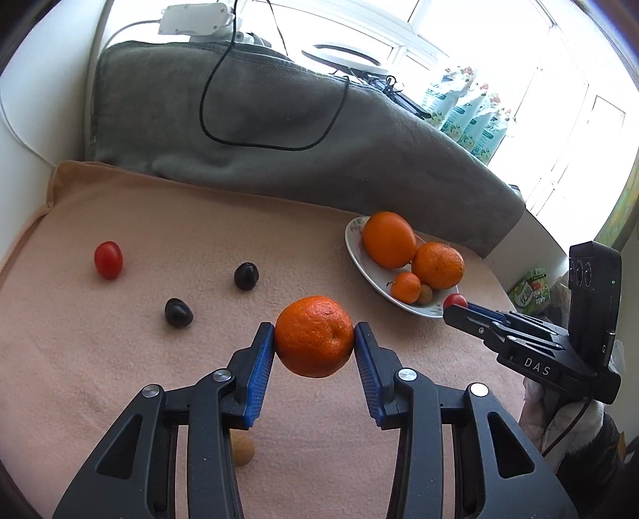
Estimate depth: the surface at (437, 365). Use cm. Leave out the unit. 22.7
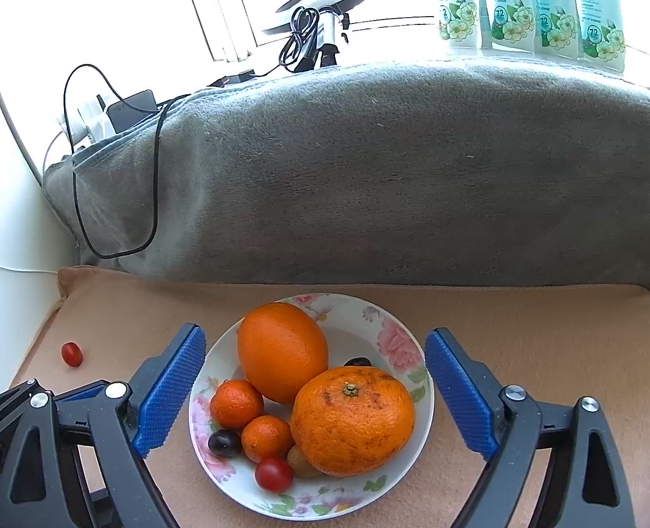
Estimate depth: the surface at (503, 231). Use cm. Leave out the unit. 18.5
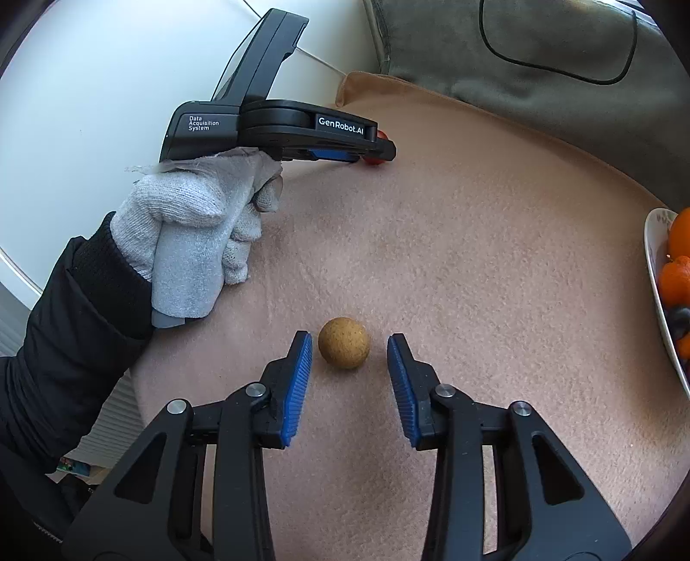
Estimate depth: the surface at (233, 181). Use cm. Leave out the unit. 13.6
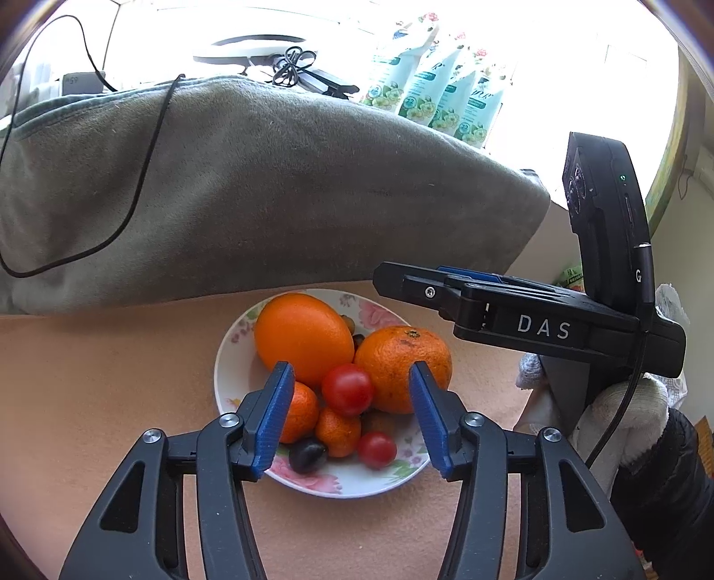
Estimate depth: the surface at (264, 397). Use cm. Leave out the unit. 9.2
